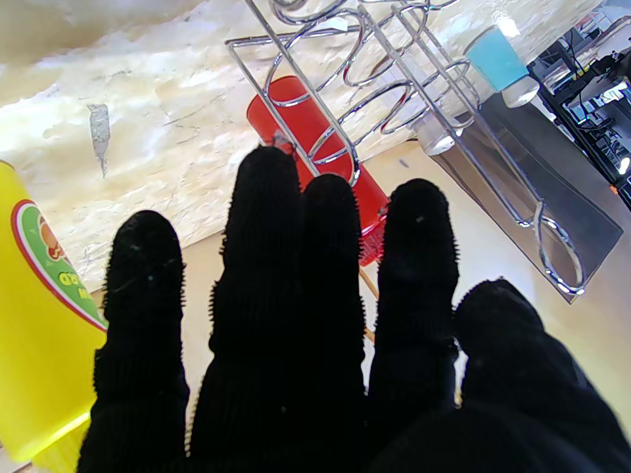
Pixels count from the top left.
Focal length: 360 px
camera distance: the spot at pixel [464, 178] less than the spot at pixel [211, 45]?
no

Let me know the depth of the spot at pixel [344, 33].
9.0 inches

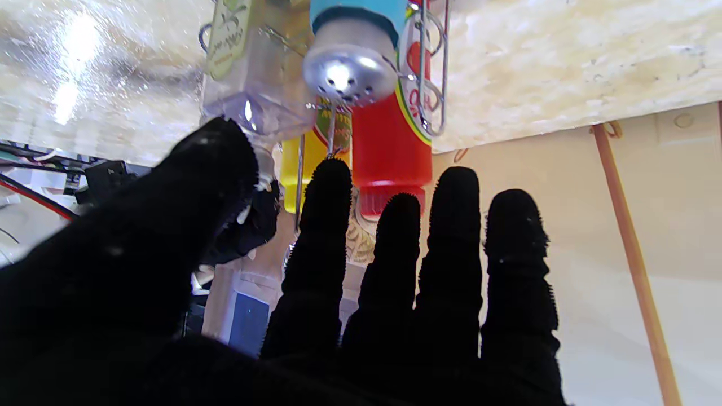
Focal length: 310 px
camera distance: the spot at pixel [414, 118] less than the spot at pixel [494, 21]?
yes

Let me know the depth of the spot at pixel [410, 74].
6.1 inches

